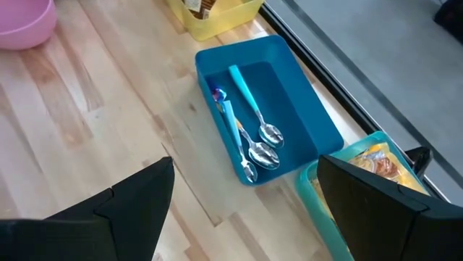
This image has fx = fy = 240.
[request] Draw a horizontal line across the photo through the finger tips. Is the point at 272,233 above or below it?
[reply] Below.
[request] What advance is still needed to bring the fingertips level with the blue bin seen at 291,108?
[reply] Approximately 37 cm.
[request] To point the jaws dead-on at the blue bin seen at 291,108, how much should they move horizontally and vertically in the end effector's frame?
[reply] Right: 11 cm and down: 7 cm.
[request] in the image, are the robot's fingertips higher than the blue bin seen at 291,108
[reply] No.
